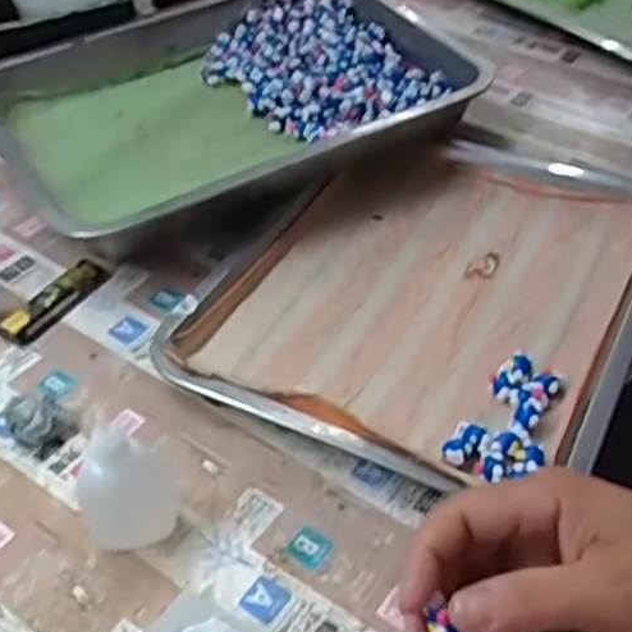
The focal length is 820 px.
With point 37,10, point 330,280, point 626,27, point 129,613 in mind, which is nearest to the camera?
point 129,613

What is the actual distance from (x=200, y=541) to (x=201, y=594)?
30 millimetres

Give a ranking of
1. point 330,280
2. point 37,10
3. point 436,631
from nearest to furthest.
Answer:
point 436,631 < point 330,280 < point 37,10

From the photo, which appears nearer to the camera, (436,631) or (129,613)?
(436,631)

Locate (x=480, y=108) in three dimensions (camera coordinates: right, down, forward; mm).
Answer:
(126, -158, 641)

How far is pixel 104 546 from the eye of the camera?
16.15 inches

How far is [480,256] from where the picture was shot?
56.7 cm

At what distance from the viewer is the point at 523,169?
23.94 inches

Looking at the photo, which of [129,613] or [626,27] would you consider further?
[626,27]

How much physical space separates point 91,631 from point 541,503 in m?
0.219

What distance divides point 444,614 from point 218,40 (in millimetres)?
549

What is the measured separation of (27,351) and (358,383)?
20.7 centimetres

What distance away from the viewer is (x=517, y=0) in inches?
28.87

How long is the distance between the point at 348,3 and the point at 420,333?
316 mm

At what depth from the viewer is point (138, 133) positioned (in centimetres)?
66.0

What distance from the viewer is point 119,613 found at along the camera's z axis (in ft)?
1.261

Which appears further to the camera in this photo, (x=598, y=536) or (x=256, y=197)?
(x=256, y=197)

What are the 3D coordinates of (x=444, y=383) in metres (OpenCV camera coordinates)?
(0.077, 0.041, 0.489)

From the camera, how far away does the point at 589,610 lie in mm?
277

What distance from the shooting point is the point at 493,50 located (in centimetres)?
70.9

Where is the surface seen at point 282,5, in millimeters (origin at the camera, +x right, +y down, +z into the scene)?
(-28, -253, 696)

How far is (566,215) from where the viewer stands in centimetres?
58.5

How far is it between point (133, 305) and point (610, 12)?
49.8 cm
